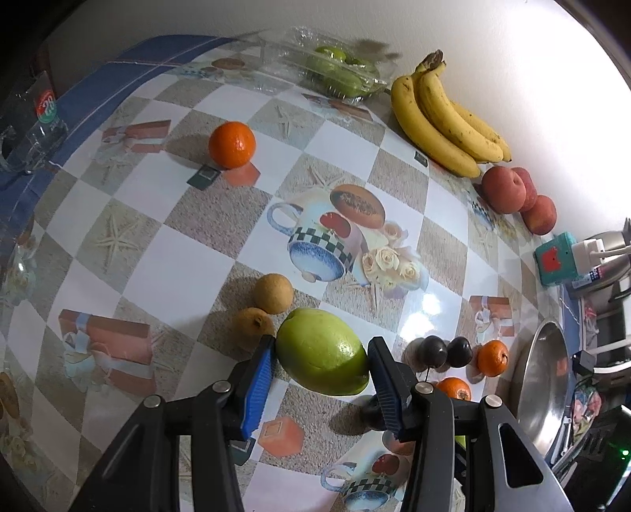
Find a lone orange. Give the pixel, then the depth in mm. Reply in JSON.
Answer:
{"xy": [232, 144], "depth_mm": 153}

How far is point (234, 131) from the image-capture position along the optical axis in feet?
0.49

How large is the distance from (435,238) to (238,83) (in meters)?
0.29

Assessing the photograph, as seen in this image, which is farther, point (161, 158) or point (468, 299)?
point (468, 299)

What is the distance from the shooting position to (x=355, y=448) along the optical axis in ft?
0.47

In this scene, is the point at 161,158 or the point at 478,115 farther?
the point at 478,115

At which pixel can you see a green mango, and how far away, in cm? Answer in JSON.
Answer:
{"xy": [322, 353], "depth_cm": 10.3}

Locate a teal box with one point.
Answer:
(556, 264)

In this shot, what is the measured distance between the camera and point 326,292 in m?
0.17

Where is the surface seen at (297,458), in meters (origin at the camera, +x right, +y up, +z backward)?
(-0.015, -0.124, -0.131)

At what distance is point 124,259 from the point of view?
0.14 metres

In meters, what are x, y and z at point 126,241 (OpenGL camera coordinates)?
(-0.145, 0.027, -0.138)

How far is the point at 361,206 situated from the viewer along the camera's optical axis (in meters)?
0.20

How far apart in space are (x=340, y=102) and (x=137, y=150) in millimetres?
245

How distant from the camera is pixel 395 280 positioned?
193 mm

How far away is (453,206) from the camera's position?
9.61 inches

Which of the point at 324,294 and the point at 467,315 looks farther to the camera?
the point at 467,315

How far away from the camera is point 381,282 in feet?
0.62

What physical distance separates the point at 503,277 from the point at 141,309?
0.37 meters

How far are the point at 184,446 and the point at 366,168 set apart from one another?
279mm
